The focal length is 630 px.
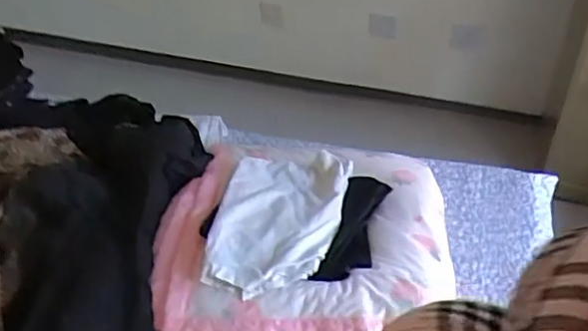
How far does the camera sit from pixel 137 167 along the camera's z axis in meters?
1.18

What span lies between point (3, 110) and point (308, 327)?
3.275 feet

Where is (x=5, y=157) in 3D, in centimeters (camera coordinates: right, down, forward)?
(-54.8, -1.6, 122.4)

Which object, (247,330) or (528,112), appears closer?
(247,330)

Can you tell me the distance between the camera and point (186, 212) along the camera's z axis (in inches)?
42.13

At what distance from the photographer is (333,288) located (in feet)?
3.10

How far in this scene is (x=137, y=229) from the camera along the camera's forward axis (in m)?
1.13

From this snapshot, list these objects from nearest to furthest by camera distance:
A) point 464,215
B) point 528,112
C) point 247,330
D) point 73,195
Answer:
1. point 247,330
2. point 73,195
3. point 464,215
4. point 528,112

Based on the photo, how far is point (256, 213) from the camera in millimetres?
1064

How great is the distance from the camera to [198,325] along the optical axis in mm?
932

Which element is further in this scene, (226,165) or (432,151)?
(432,151)

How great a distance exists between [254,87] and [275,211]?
5.398 ft

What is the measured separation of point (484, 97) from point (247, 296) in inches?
73.45

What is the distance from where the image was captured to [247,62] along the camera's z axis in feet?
8.98

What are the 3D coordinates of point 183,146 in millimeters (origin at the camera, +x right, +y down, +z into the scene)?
(-214, -38, 1229)

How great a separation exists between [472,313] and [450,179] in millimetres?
1032

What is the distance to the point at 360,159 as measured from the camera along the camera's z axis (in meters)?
1.22

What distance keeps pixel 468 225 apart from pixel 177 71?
72.34 inches

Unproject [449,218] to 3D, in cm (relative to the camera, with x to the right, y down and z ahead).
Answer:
(31.9, 11.0, 127.5)

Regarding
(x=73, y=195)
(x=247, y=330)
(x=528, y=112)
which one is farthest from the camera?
(x=528, y=112)

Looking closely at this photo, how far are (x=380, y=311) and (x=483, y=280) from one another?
32.8 centimetres

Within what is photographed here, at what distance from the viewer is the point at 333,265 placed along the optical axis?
96.5 cm

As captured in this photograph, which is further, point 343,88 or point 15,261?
point 343,88
